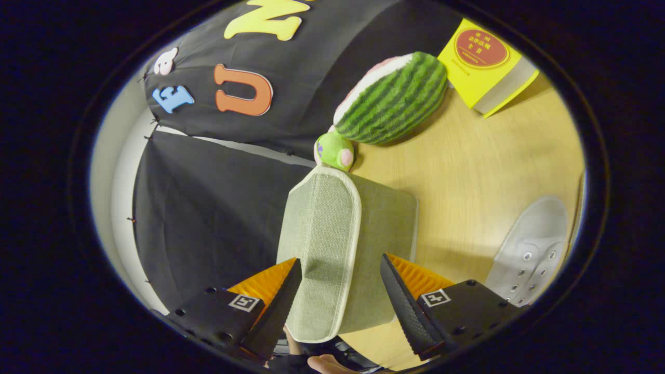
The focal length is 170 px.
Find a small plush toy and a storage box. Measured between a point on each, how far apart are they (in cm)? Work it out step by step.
Small plush toy: at (335, 150), depth ≈ 44.9 cm
Storage box: at (343, 249), depth ≈ 15.6 cm
Difference in the image plane ≈ 18.9 cm
Depth difference = 44.9 − 15.6 = 29.3 cm
Distance = √(difference in the image plane² + depth difference²) = √(18.9² + 29.3²) = 34.9 cm
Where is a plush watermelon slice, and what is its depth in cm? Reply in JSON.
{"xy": [392, 98], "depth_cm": 23.7}
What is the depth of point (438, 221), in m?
0.21
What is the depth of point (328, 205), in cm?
16.6
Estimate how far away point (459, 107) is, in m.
0.19
